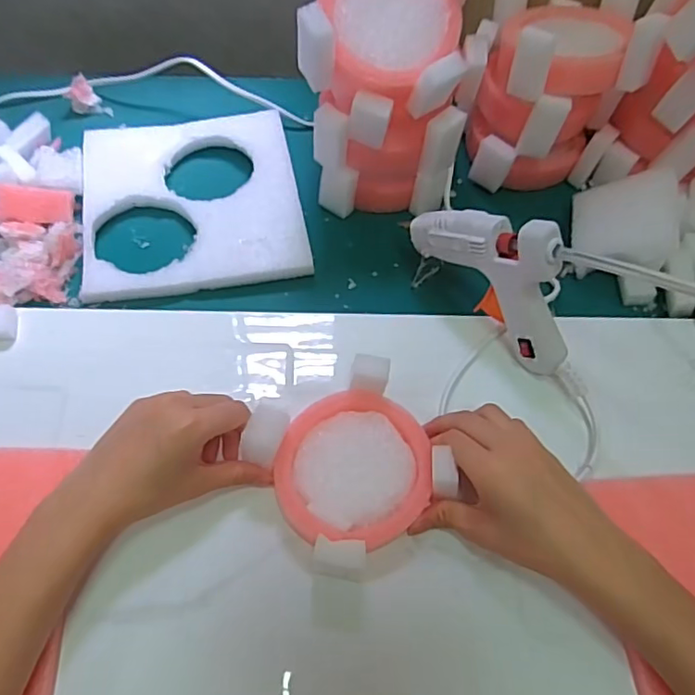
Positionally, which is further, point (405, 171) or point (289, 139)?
point (289, 139)

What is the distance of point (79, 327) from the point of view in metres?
0.415

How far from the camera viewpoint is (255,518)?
1.161ft

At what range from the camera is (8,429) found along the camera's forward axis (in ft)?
1.247

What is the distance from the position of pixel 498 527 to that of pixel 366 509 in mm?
76

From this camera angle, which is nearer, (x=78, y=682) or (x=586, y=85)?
(x=78, y=682)

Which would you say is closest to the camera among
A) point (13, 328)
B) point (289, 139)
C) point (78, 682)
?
point (78, 682)

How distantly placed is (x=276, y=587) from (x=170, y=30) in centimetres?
63.9

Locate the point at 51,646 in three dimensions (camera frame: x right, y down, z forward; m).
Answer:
(-0.165, 0.166, 0.299)

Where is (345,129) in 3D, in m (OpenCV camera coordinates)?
(-0.003, -0.158, 0.436)

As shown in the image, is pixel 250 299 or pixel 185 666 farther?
pixel 250 299

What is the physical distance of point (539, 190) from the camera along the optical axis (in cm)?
53.2

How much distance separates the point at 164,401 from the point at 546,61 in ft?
1.185

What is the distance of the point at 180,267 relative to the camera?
450mm

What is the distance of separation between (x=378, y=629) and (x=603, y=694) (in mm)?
132

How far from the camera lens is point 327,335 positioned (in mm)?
433

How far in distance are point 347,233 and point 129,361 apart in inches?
8.12

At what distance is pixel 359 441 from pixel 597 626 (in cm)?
17.7

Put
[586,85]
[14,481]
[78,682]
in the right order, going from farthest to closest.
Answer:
[586,85], [14,481], [78,682]

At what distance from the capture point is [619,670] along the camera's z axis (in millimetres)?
321

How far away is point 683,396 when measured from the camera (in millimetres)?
418

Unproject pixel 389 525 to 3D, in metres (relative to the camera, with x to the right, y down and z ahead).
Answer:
(0.025, 0.108, 0.339)

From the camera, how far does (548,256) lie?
1.170ft
